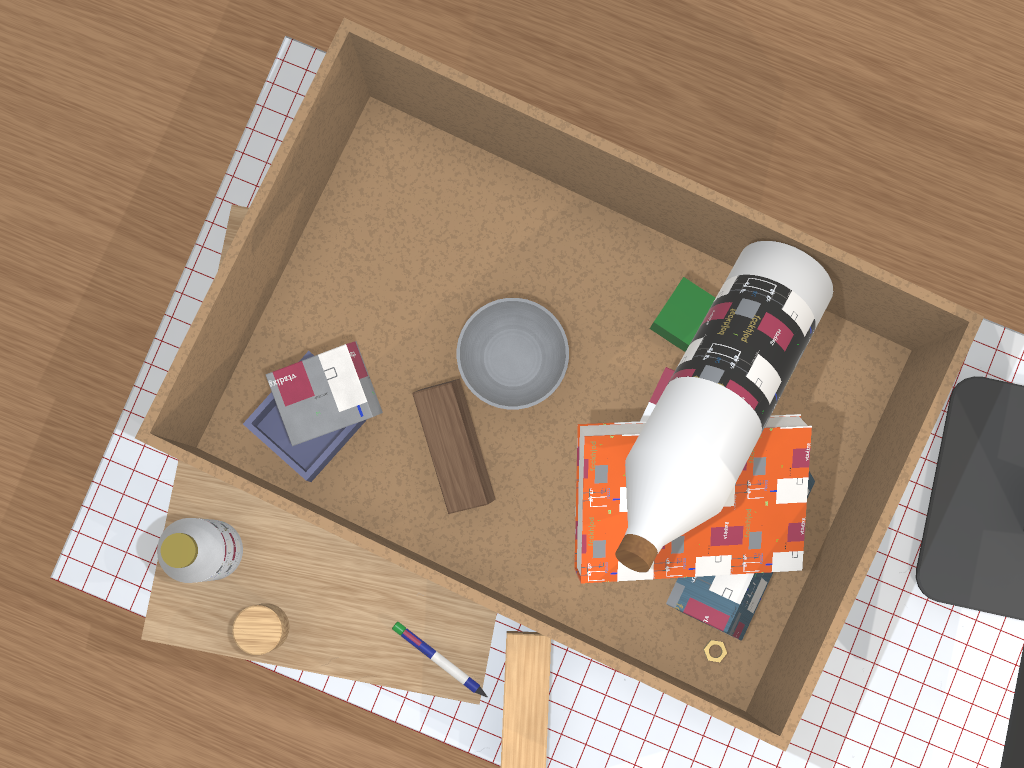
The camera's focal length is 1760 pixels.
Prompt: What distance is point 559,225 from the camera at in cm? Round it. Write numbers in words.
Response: One hundred seventy-one centimetres.

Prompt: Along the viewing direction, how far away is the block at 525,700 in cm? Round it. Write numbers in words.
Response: One hundred sixty-two centimetres.

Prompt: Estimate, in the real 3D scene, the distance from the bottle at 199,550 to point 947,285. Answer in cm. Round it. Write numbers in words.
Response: One hundred nineteen centimetres.

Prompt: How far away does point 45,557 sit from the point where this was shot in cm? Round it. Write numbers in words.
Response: Two hundred twenty-nine centimetres.

